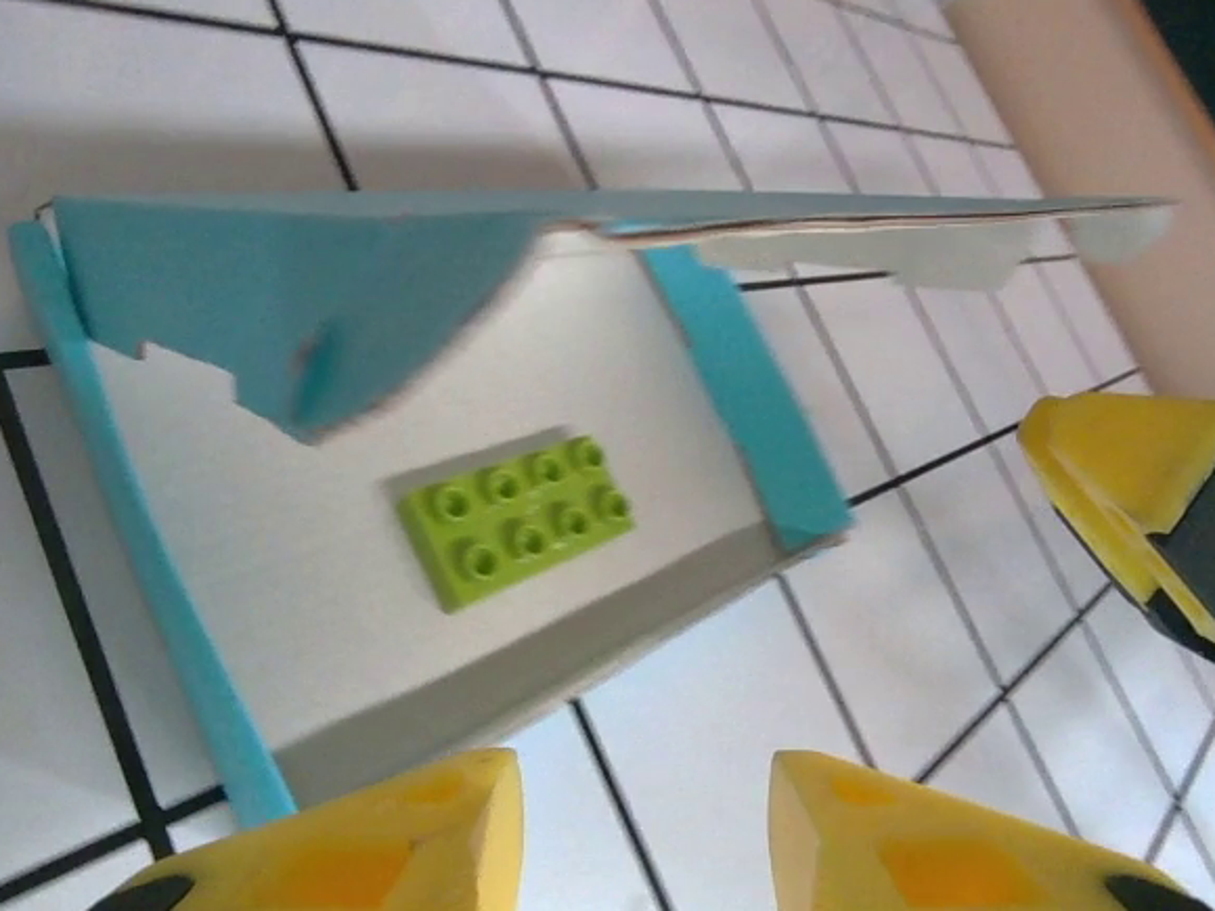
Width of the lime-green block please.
32 millimeters
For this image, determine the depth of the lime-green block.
227 millimeters
